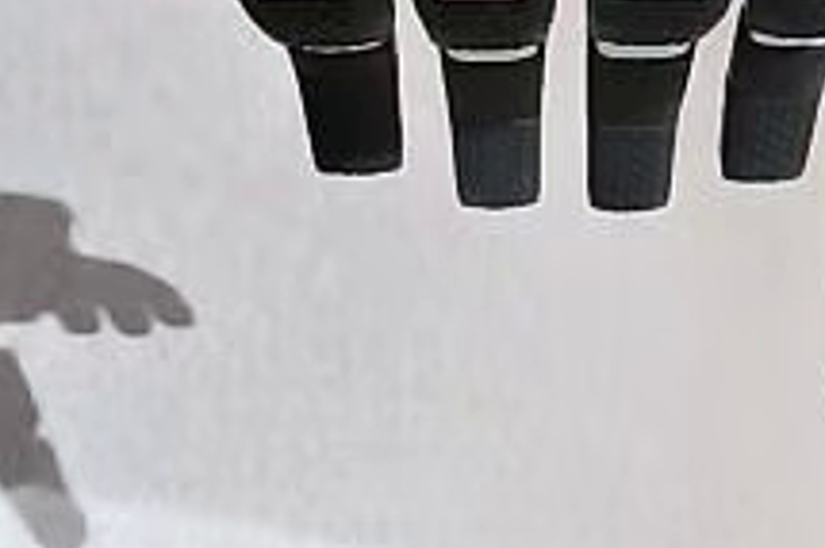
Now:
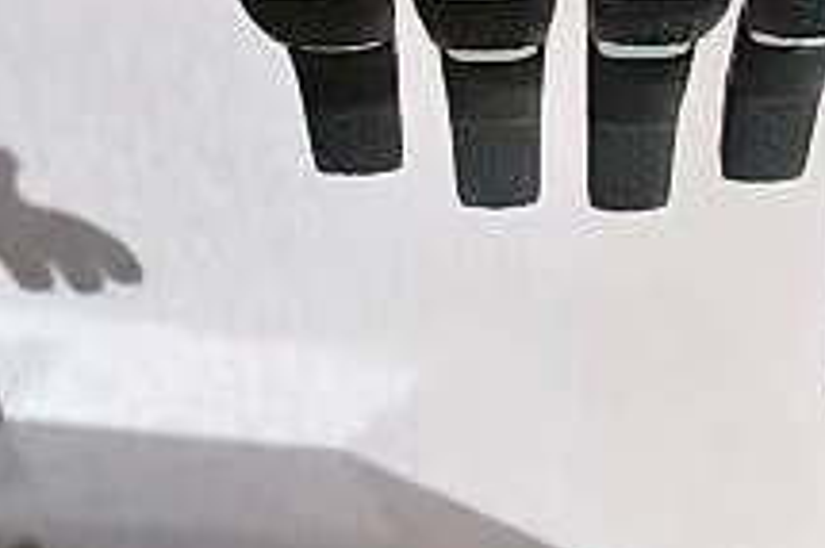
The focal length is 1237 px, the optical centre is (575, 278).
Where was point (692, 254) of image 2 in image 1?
[808, 473]
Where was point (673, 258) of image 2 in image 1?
[789, 477]
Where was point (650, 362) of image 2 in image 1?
out of view
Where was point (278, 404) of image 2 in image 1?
out of view
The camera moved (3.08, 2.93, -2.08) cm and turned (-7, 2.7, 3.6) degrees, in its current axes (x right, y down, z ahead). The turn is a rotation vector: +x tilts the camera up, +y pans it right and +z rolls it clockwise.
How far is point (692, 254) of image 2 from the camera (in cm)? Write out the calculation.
In image 1: (808, 473)
Lens distortion: small
Corrected for the turn = (808, 473) rotated by (7, -2.7, -3.6) degrees = (753, 307)
Disparity in x = 753 - 692 = 61 px
Pixels from centre = 753 - 575 = 178 px
Depth = (focal length * move right - pixels from centre * move ahead) / disparity = (1237 * 3.08 - 178 * (-2.08)) / 61 = (3809.96 - (-370.24)) / 61 = 4180.2 / 61 = 68.5 cm
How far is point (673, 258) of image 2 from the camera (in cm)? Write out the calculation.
In image 1: (789, 477)
Lens distortion: small
Corrected for the turn = (789, 477) rotated by (7, -2.7, -3.6) degrees = (734, 312)
Disparity in x = 734 - 673 = 61 px
Pixels from centre = 734 - 575 = 159 px
Depth = (focal length * move right - pixels from centre * move ahead) / disparity = (1237 * 3.08 - 159 * (-2.08)) / 61 = (3809.96 - (-330.72)) / 61 = 4140.68 / 61 = 67.9 cm
